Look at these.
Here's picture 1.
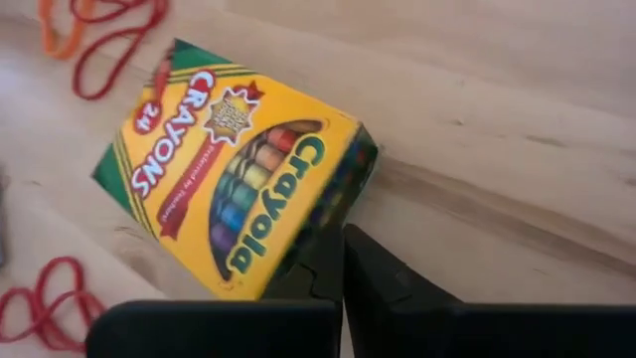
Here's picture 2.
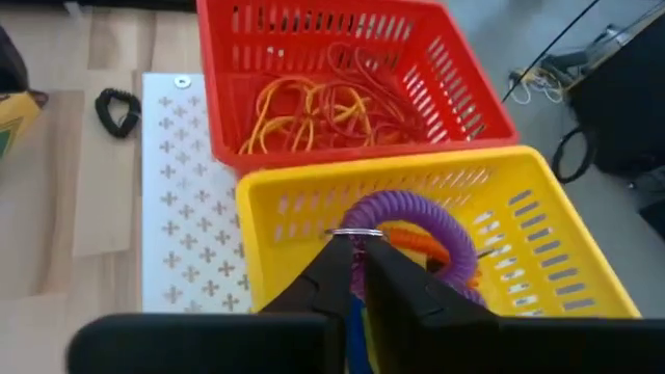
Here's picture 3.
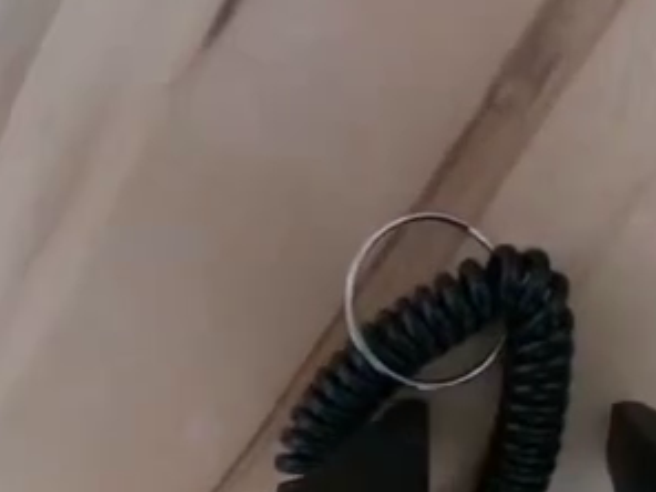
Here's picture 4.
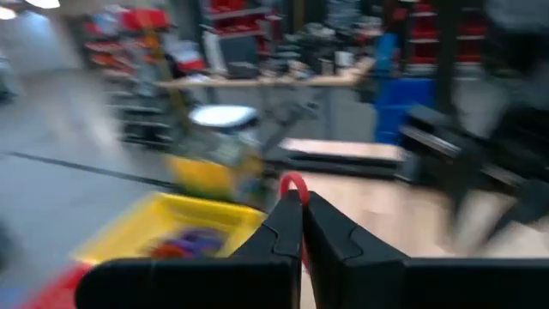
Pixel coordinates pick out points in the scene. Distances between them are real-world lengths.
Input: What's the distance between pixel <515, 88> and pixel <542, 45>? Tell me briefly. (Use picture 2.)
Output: Somewhere around 0.643m.
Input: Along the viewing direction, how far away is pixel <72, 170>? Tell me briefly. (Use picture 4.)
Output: 2.955m, roughly.
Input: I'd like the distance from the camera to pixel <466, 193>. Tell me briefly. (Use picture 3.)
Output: Depth: 0.097m.
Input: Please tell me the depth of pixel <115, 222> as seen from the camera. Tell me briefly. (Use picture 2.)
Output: Depth: 0.287m.
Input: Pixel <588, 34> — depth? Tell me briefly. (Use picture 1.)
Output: 0.111m, roughly.
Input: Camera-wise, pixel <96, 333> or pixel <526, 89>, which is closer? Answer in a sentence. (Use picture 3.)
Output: Pixel <526, 89> is in front.
